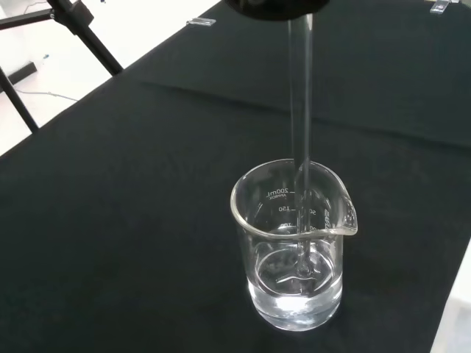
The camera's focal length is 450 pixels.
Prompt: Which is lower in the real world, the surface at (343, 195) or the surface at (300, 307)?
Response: The surface at (300, 307)

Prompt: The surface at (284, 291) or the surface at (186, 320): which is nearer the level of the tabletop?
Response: The surface at (186, 320)

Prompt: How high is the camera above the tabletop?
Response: About 27.8 cm

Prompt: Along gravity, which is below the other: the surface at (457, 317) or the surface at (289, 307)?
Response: The surface at (289, 307)

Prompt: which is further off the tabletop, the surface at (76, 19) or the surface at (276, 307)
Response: The surface at (76, 19)

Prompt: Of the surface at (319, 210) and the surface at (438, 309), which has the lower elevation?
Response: The surface at (438, 309)

